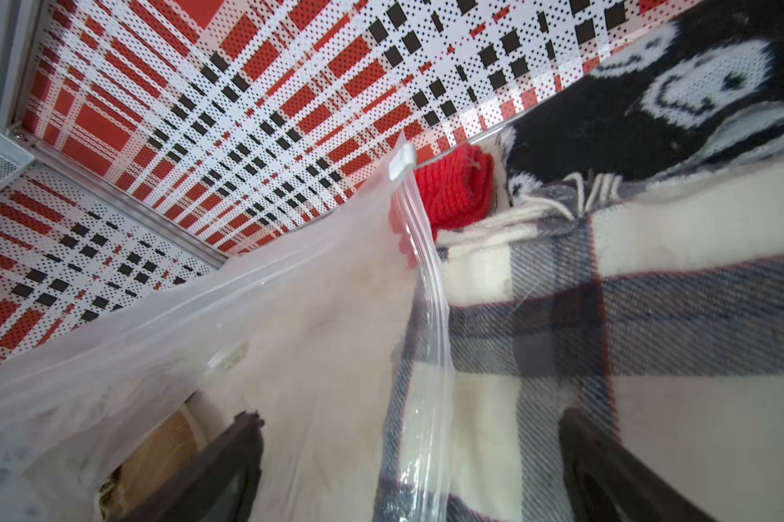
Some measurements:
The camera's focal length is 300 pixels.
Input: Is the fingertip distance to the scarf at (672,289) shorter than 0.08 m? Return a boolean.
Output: False
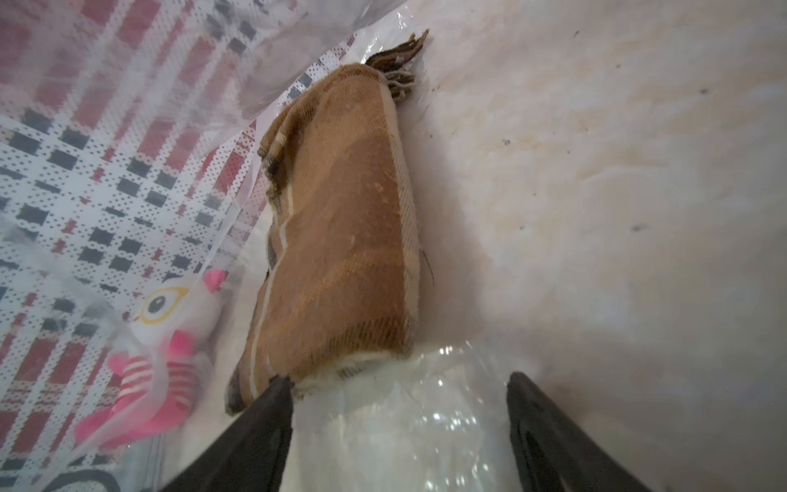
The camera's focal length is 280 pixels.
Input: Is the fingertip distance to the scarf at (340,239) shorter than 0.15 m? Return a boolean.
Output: True
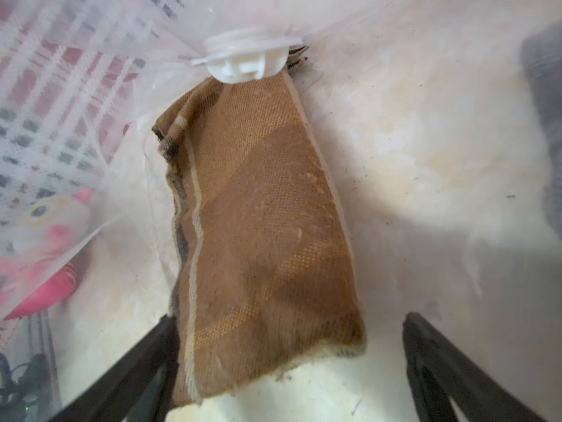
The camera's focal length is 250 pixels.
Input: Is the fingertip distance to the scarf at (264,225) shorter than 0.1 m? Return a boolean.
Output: True
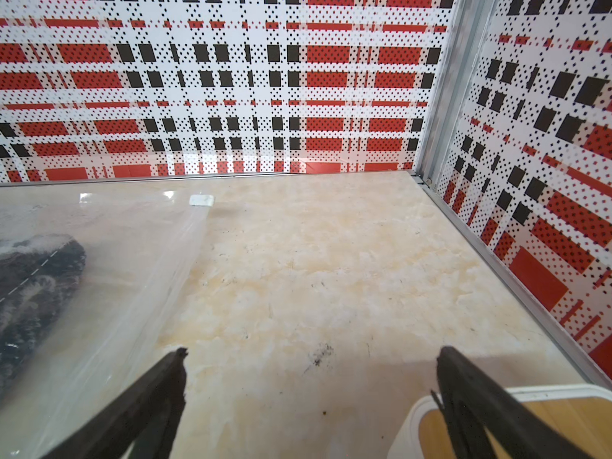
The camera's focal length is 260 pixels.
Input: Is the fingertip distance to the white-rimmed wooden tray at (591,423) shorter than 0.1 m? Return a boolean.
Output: False
